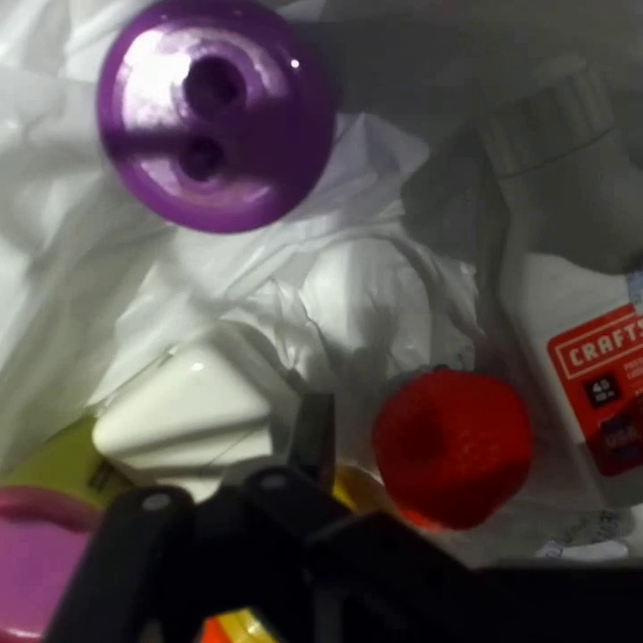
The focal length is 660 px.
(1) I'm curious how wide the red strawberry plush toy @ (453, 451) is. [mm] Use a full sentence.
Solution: The width across the red strawberry plush toy @ (453, 451) works out to 42 mm.
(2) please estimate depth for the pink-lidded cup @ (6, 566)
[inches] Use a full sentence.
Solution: Seen from the camera, the pink-lidded cup @ (6, 566) lies at a depth of 6.2 in.
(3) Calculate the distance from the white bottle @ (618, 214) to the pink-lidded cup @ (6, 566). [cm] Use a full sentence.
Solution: As the crow flies, the white bottle @ (618, 214) to the pink-lidded cup @ (6, 566) is 16.9 cm.
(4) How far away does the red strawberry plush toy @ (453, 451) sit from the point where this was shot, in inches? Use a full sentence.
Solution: The red strawberry plush toy @ (453, 451) is at a depth of 6.7 in.
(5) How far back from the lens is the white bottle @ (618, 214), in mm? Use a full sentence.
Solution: The white bottle @ (618, 214) appears at a camera distance of 159 mm.
